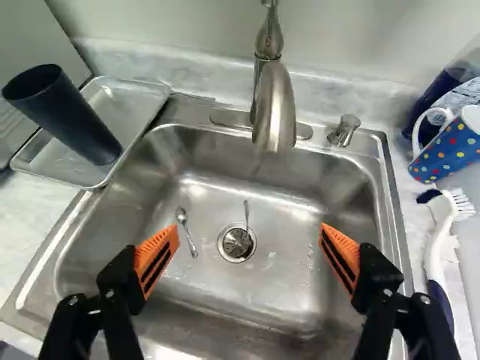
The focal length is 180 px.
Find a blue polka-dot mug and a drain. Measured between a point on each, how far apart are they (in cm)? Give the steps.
Blue polka-dot mug: pixel (451, 146), depth ≈ 29.7 cm
Drain: pixel (237, 244), depth ≈ 52.4 cm
Difference across the image ≈ 44.6 cm
Depth difference = 52.4 - 29.7 = 22.7 cm
Straight-line distance = √(difference across the image² + depth difference²) = √(44.6² + 22.7²) = 50.0 cm
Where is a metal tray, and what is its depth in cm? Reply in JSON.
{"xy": [127, 105], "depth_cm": 47.7}
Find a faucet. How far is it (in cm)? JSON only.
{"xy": [340, 135], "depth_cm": 40.3}
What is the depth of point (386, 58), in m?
0.360
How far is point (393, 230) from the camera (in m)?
0.327
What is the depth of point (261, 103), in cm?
20.1
